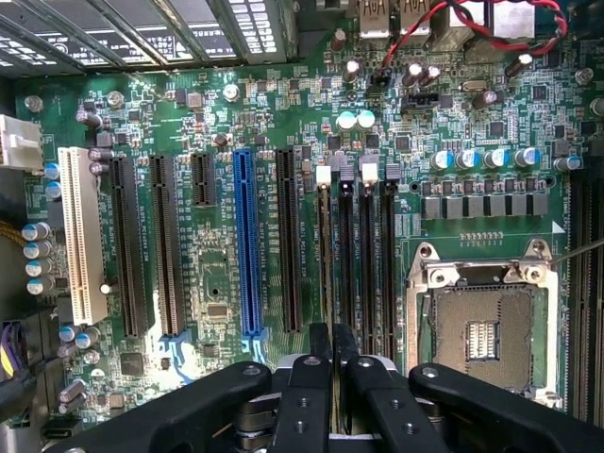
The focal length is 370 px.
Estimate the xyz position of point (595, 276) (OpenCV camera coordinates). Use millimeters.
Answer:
(149, 23, 186)

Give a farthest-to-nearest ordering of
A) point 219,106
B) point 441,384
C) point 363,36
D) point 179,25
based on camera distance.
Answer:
point 219,106
point 363,36
point 179,25
point 441,384

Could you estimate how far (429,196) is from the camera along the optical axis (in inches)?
7.27

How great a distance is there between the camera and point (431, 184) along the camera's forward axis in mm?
184

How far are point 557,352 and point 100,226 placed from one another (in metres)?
0.245

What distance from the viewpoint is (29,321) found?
0.176 metres

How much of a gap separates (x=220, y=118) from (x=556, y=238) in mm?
179

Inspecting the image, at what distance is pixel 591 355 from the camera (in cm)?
18.9

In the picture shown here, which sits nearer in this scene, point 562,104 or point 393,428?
point 393,428

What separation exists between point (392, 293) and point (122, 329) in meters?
0.143

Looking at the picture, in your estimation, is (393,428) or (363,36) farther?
(363,36)

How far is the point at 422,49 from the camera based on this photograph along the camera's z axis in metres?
0.179

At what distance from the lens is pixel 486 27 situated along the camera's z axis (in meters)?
0.152

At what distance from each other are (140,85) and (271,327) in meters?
0.140

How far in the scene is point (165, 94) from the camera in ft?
0.609

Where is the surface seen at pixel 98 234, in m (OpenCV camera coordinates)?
(-0.104, 0.002, 0.189)

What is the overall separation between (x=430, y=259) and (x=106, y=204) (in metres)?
0.168

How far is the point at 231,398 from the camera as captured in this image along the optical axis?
93 mm

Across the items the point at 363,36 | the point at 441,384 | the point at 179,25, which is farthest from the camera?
the point at 363,36

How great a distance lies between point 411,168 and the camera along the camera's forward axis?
0.605 feet

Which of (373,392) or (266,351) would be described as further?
(266,351)

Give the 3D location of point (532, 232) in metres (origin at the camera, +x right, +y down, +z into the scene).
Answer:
(0.116, 0.001, 0.185)

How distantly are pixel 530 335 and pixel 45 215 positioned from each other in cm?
25.8
